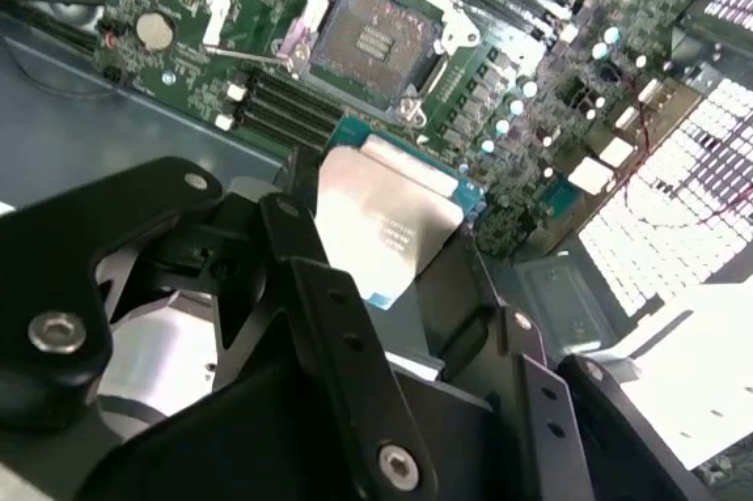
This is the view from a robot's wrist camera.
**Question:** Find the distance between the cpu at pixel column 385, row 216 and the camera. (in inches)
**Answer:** 5.8in

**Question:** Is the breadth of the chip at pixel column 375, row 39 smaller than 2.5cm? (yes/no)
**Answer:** no

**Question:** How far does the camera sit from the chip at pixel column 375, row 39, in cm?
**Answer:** 29.1cm

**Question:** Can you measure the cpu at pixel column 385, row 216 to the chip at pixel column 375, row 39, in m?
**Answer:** 0.179m

